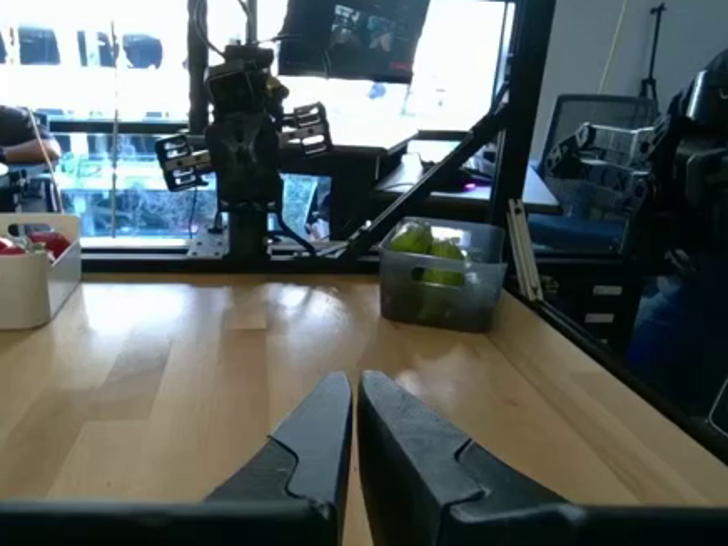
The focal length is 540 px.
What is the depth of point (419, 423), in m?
0.08
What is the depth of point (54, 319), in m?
0.60
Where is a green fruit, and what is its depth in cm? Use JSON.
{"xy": [411, 241], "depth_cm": 65.8}
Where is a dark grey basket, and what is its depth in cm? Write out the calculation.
Pixel: (456, 308)
Endpoints: (380, 268), (502, 280)
Apparent span = sqrt((502 - 380)^2 + (280 - 268)^2) = 123 px
Real span ≈ 13.0 cm
Depth = focal length * real span / apparent span = 540 * 13.0 / 123 = 57.1 cm
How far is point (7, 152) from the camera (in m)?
2.49
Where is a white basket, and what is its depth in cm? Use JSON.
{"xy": [14, 303], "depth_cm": 55.6}
